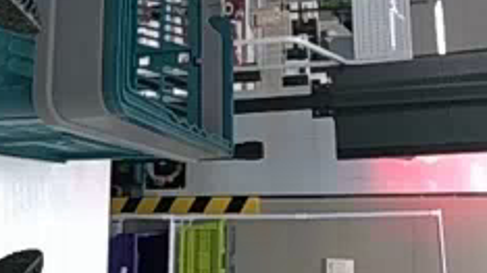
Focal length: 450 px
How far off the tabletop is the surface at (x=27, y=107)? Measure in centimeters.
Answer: 17.8 cm
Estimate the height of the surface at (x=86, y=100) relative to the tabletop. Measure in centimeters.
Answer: 22.1 cm
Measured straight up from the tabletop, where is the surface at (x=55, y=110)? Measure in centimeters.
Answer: 19.9 cm
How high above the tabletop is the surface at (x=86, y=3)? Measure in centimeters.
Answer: 21.8 cm
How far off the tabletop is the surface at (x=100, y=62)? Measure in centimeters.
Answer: 23.0 cm
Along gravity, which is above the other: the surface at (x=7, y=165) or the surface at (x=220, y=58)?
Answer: The surface at (x=220, y=58)
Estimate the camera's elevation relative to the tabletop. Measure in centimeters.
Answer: 37.1 cm
